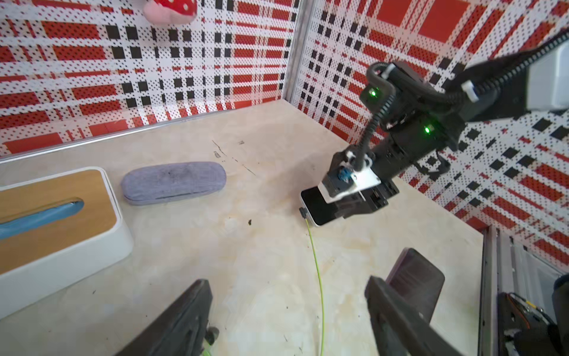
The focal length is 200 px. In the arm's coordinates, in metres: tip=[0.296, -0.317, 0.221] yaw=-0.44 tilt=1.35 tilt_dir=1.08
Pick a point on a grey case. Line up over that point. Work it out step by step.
Grey case: at (163, 183)
Going straight down, the gripper lands: below the image
Offset right in the image ≈ -0.174 m
Offset up in the image ≈ 0.205 m
Image right, in the arm's axes = (cos(yaw), sin(yaw)) = (cos(-0.44), sin(-0.44)) = (0.905, -0.426)
Image up, in the arm's axes = (-sin(yaw), cos(yaw)) = (0.426, 0.905)
Move = offset right × image right + offset up × image up = -0.174 × (0.905, -0.426) + 0.205 × (0.426, 0.905) = (-0.070, 0.260) m
Goal = tip + move = (0.296, -0.317) + (-0.070, 0.260) = (0.226, -0.057) m
Distance to move = √((-0.070)² + 0.260²) = 0.269 m
Lined up before the move (within 0.02 m)? 0.269 ≥ 0.02, so no
